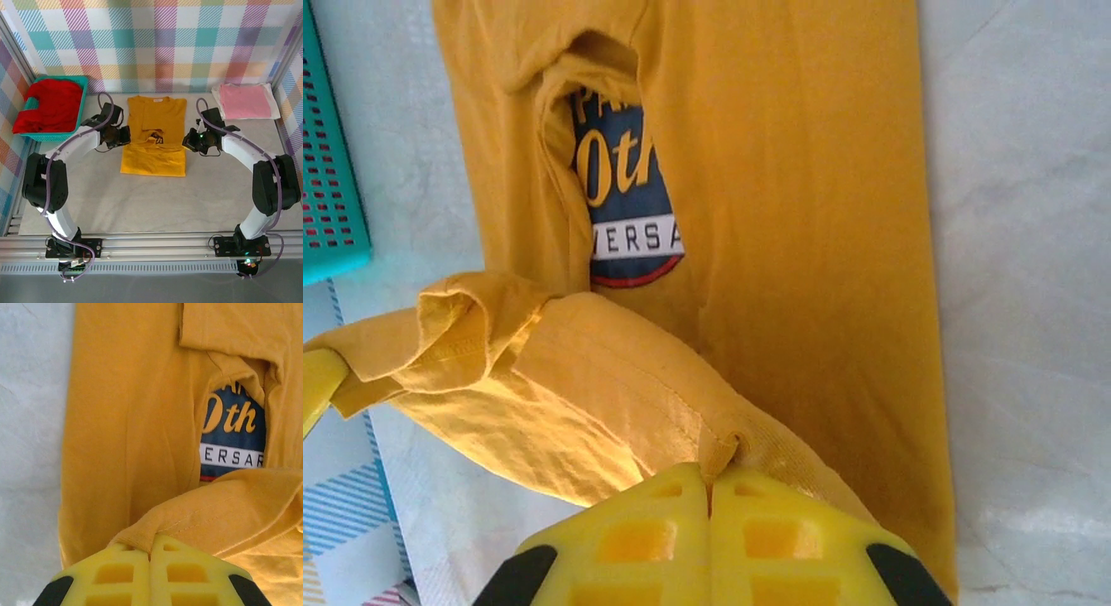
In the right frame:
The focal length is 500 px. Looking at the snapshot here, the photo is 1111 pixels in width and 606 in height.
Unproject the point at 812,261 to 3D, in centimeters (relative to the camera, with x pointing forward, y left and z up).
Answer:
(17.5, -3.9, 1.5)

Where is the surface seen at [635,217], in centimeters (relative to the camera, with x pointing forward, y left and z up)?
(23.1, 3.0, 4.0)

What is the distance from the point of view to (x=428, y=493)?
506 mm

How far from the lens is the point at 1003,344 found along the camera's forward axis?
146 millimetres

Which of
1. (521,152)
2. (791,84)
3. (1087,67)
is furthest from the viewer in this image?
(521,152)

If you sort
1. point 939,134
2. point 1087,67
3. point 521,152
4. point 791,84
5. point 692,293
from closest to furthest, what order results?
point 1087,67
point 939,134
point 791,84
point 692,293
point 521,152

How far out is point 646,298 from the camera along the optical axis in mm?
235

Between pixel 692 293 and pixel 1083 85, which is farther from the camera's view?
pixel 692 293

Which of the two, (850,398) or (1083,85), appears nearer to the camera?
(1083,85)

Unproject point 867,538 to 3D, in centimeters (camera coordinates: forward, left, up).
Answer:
(6.7, -2.3, -3.2)

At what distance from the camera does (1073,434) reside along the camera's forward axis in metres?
0.139

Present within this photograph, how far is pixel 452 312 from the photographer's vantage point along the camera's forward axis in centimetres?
19.0

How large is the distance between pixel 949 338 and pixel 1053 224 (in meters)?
0.043

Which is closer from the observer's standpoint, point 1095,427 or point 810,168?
point 1095,427

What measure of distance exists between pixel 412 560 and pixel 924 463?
654mm

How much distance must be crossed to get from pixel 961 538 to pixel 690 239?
0.145 meters

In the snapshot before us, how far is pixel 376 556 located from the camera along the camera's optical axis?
0.664m

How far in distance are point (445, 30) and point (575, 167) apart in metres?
0.138

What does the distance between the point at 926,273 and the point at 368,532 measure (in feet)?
2.579

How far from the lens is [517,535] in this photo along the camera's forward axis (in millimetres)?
389

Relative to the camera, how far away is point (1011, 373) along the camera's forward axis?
0.479 feet

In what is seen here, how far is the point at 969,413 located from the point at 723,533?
12.0cm

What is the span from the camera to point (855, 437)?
177 millimetres
